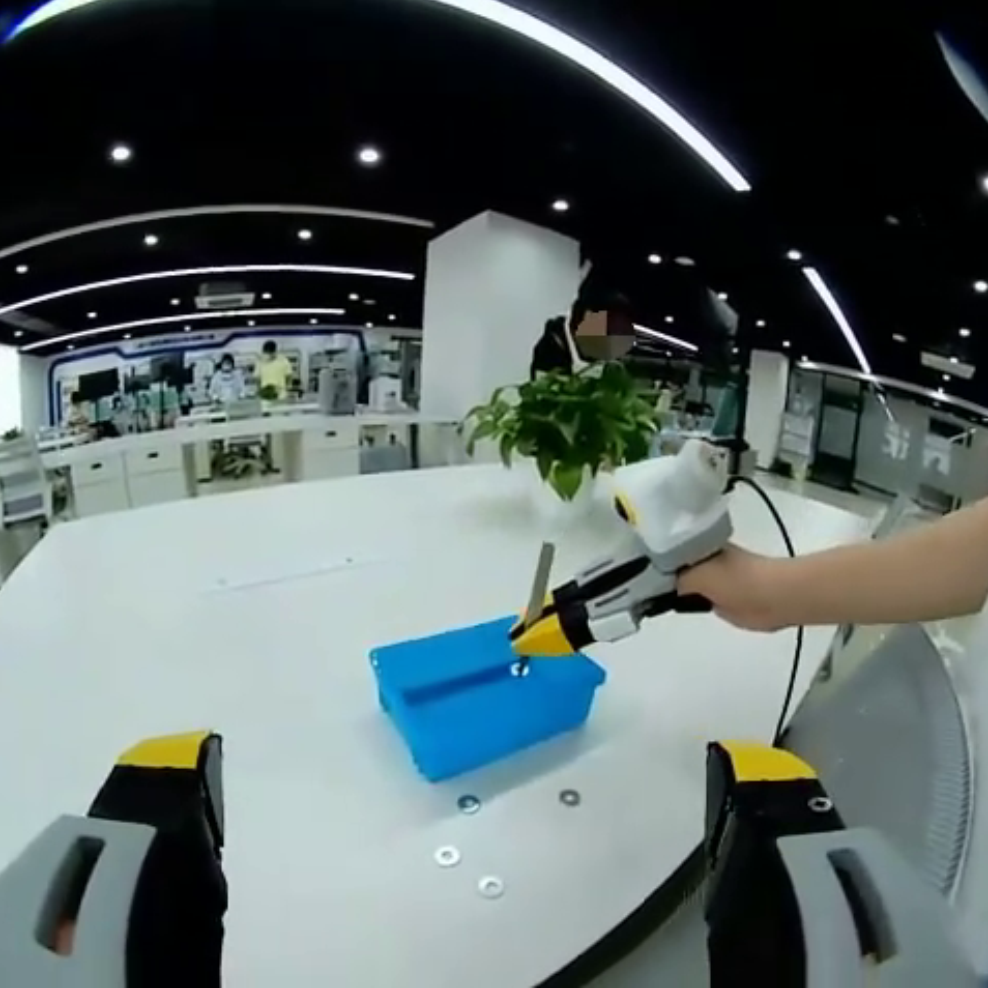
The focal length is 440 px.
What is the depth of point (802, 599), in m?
0.223
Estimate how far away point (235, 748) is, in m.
0.283
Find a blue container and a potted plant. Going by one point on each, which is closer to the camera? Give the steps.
Blue container: at (460, 709), depth ~ 35.6 cm
Potted plant: at (580, 423), depth ~ 75.2 cm
Depths: 35.6 < 75.2
Closer to the camera: blue container
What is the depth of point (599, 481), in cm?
127.1
